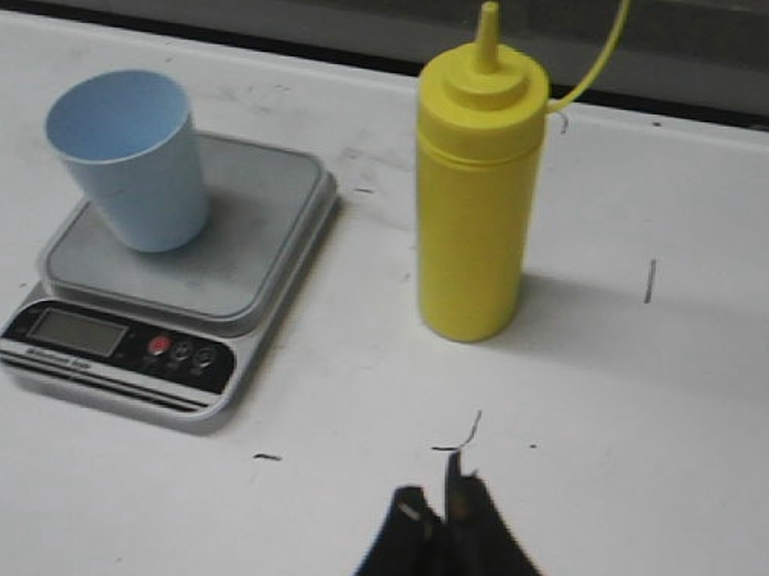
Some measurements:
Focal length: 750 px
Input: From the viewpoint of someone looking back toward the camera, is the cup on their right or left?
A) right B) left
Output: A
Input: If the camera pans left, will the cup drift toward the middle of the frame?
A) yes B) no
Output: A
